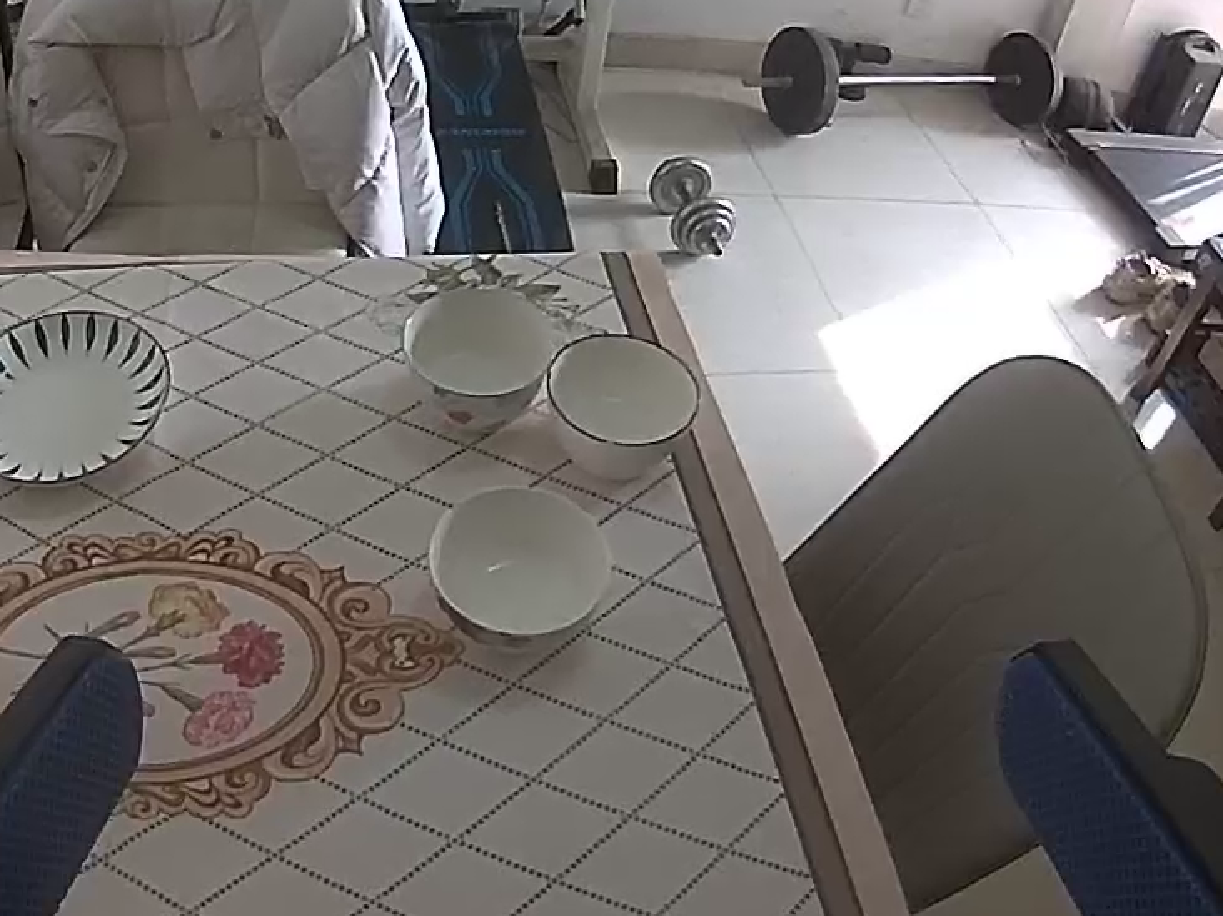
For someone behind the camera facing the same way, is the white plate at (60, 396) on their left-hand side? yes
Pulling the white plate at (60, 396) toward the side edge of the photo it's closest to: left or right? left
